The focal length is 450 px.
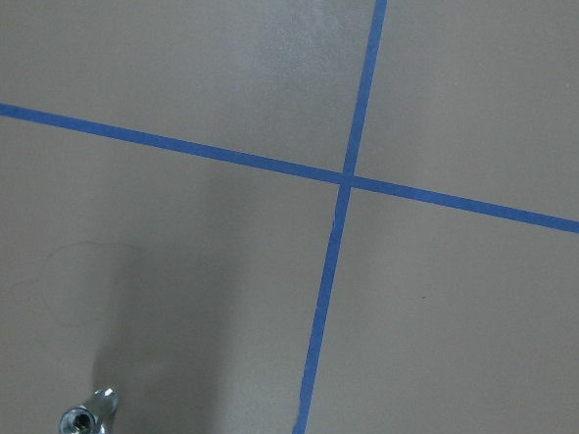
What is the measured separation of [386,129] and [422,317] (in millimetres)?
162

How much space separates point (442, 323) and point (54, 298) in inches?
12.57

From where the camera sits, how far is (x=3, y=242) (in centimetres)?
36.4

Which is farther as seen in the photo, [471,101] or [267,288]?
[471,101]

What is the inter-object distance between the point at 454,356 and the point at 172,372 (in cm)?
23.1

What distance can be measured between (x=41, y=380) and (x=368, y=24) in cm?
40.4

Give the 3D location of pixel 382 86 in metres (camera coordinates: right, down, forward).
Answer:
(0.081, -0.113, 0.394)

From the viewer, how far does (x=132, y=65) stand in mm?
383

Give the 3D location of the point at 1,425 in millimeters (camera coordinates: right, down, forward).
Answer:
(-227, 165, 351)

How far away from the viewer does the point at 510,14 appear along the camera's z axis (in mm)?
407

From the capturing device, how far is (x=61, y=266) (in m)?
0.365

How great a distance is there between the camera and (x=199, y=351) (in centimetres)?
36.6

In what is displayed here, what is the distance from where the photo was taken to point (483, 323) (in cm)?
38.2

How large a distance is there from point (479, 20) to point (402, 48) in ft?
0.250

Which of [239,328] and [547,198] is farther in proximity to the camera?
[547,198]

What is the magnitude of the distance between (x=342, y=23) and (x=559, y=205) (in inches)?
9.71

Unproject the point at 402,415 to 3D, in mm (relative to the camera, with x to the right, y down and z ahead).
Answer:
(92, 163, 371)

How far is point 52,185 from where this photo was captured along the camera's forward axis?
14.57 inches

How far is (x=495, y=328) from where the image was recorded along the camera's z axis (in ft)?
1.253

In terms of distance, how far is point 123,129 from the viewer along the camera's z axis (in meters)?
0.377
